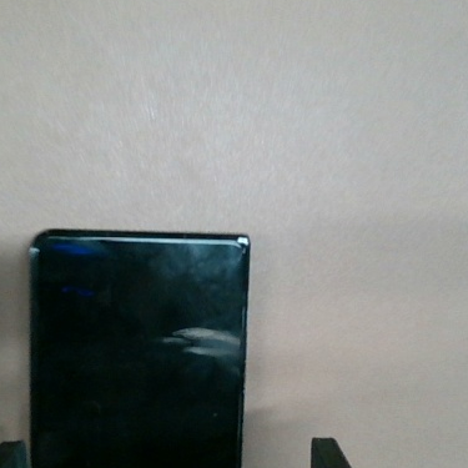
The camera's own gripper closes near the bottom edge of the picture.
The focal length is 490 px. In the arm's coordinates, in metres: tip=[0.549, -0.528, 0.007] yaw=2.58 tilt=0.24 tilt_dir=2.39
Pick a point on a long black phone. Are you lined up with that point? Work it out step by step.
Long black phone: pixel (139, 392)
Where the gripper would land: (172, 449)
Error right in the image ≈ -0.010 m
Error up in the image ≈ 0.022 m
Image right, in the arm's axes = (cos(yaw), sin(yaw)) = (cos(2.58), sin(2.58)) = (-0.846, 0.533)
Image up, in the arm's axes = (-sin(yaw), cos(yaw)) = (-0.533, -0.846)
Move = error right * image right + error up * image up = -0.010 * (-0.846, 0.533) + 0.022 * (-0.533, -0.846) = (-0.003, -0.024) m
Target = tip + move = (0.549, -0.528) + (-0.003, -0.024) = (0.546, -0.552) m
Length of the move = sqrt((-0.003)^2 + (-0.024)^2) = 0.024 m
Lined up (within 0.02 m)? 0.024 >= 0.02, so no
